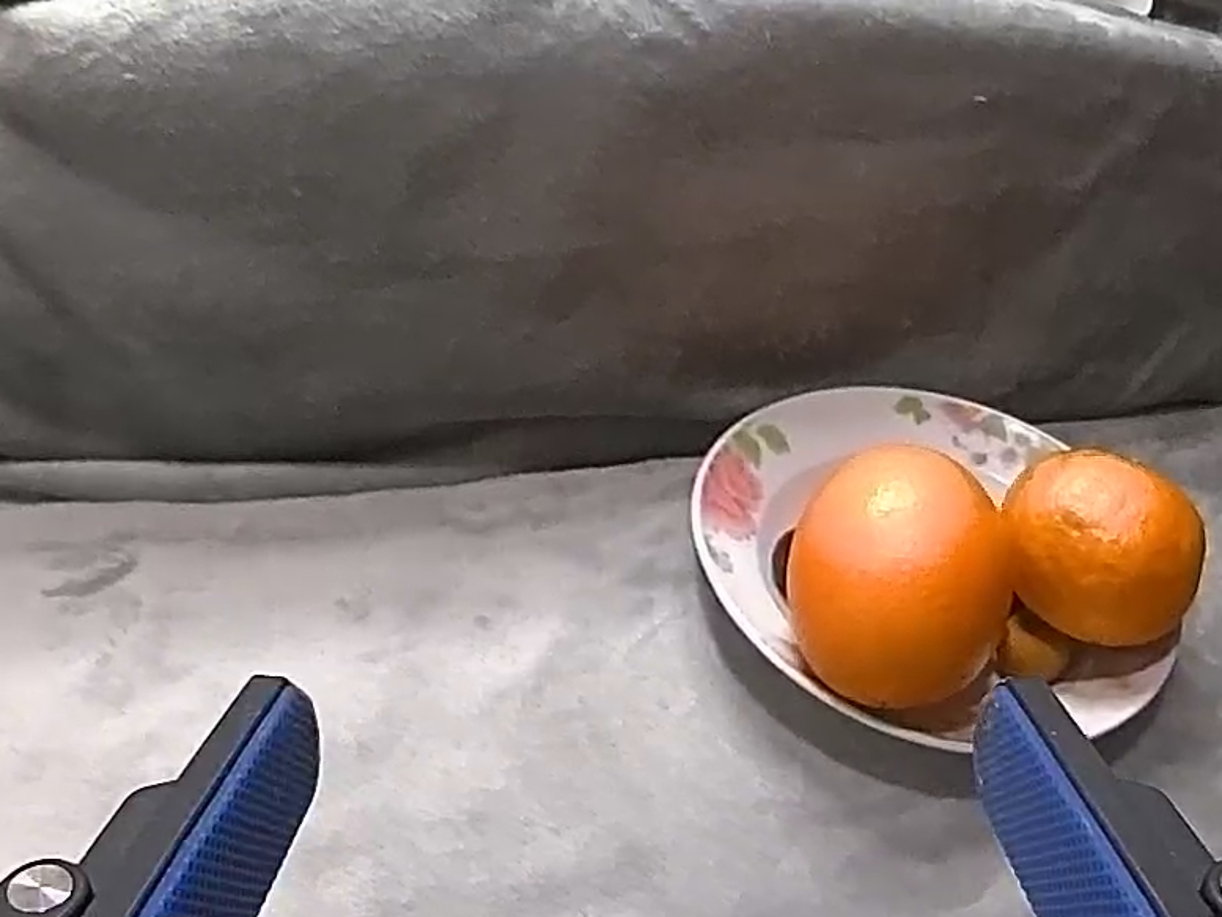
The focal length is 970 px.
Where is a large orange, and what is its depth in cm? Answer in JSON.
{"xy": [897, 556], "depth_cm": 24.0}
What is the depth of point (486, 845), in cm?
24.1
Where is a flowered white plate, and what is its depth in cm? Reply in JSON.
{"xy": [757, 477], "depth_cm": 35.2}
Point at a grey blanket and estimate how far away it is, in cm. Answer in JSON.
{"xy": [398, 178], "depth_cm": 29.1}
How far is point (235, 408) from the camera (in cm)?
33.3
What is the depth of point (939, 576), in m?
0.237
